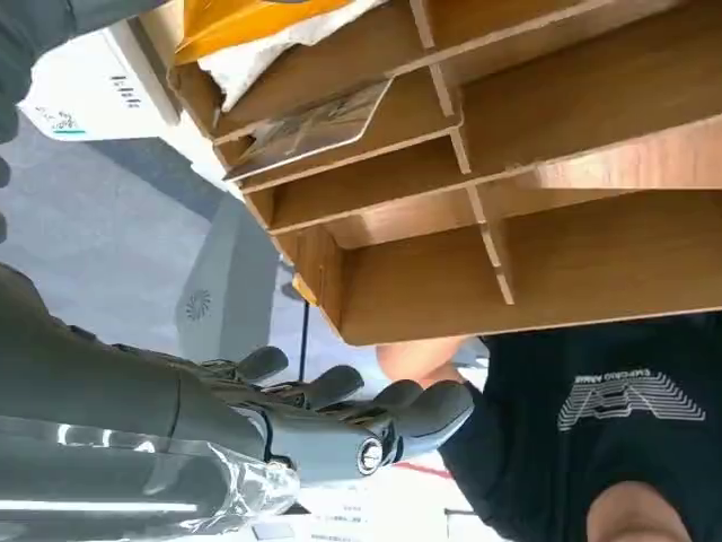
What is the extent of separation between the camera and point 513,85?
21.0 cm

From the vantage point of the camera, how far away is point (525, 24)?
0.159m

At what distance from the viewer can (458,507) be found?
5.536 meters

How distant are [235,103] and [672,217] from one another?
0.681 feet

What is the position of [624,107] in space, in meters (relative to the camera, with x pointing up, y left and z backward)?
(0.059, -0.095, -0.183)

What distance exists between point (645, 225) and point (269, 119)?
0.597 feet

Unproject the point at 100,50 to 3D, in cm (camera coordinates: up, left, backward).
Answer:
(10.6, 12.5, -22.6)

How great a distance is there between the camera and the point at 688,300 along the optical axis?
220mm

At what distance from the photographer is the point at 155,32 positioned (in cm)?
24.3

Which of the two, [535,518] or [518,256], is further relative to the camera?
[535,518]

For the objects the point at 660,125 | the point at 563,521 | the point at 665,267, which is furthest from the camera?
the point at 563,521

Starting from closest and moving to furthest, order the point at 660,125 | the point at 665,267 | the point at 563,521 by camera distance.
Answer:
the point at 660,125, the point at 665,267, the point at 563,521

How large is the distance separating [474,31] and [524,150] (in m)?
0.050

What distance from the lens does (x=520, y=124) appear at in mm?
200

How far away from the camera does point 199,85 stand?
0.204m

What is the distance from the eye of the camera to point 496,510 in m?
0.732

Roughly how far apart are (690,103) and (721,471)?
679 millimetres

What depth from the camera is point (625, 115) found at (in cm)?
18.1

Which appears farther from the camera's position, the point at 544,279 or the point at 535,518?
the point at 535,518

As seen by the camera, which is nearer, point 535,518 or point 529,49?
point 529,49

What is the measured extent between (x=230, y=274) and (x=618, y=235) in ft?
3.931

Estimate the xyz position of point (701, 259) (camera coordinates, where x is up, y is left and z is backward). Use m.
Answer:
(0.005, -0.150, -0.225)

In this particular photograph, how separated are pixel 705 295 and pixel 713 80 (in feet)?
0.302
